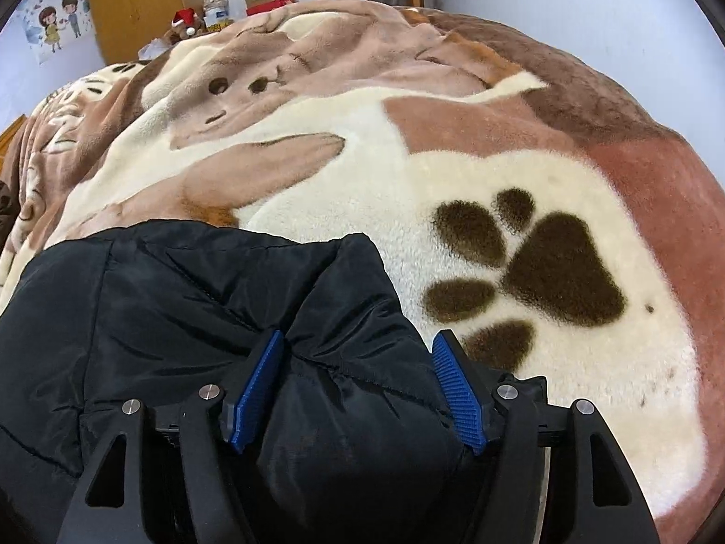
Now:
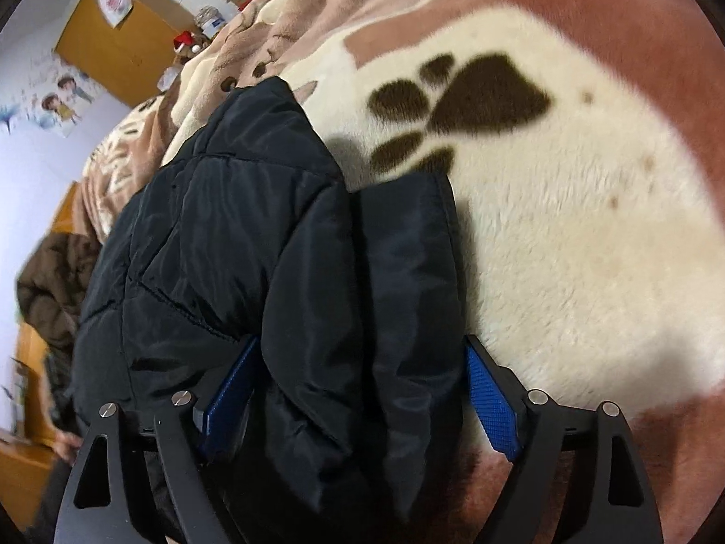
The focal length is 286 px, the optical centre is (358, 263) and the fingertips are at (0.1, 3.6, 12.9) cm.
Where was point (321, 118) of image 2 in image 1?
[364, 207]
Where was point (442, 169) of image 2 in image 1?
[519, 349]
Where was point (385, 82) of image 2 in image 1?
[457, 199]
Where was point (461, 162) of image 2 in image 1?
[540, 347]
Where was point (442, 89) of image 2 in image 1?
[521, 239]
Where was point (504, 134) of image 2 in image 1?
[583, 327]
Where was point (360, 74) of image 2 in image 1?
[415, 164]
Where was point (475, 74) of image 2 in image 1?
[557, 235]
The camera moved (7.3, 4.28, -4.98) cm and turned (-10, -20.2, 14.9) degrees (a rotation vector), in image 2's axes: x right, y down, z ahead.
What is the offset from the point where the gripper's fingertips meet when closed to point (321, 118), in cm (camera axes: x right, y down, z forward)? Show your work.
In image 1: (364, 207)
Lens distortion: large, but it has little effect on this depth
Without the rotation = (364, 207) rotated by (10, 20.2, -14.9) degrees = (448, 133)
Disparity in x = 448 - 321 = 127 px
Pixels from centre = 448 - 358 = 90 px
Depth = (focal length · move right - pixels from centre · move ahead) / disparity = (286 · 7.3 - 90 · (-4.98)) / 127 = (2087.8 - (-448.2)) / 127 = 2536 / 127 = 20.0 cm
Right of the camera ≈ -2.8 cm
Down from the camera ≈ -11.2 cm
Offset = (right, down, depth) - fingertips = (-2.8, -11.2, 20.0) - (0.1, 3.6, 12.9) = (-2.9, -14.8, 7.1) cm
Between the fingers? no
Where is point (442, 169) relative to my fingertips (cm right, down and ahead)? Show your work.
In image 1: (519, 349)
Lens distortion: too large to triangulate
Estimated depth ≈ 13.0 cm
Right of the camera ≈ 4.1 cm
Down from the camera ≈ -4.6 cm
Offset = (right, down, depth) - fingertips = (4.1, -4.6, 13.0) - (0.1, 3.6, 12.9) = (4.0, -8.2, 0.1) cm
Between the fingers? no
